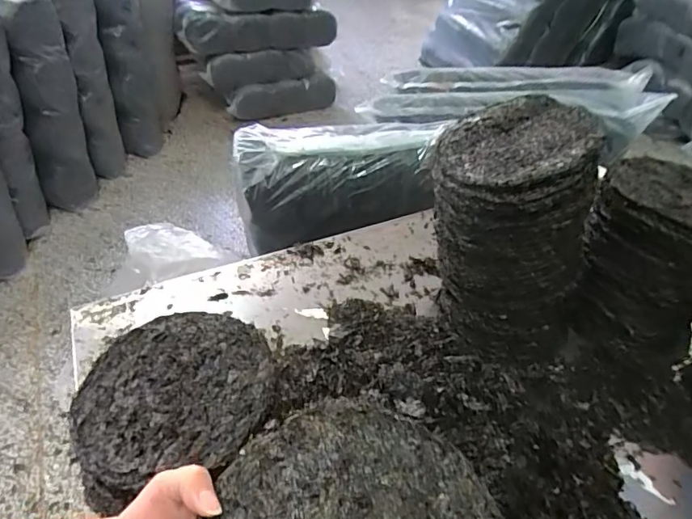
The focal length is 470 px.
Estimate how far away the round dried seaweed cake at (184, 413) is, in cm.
48.7
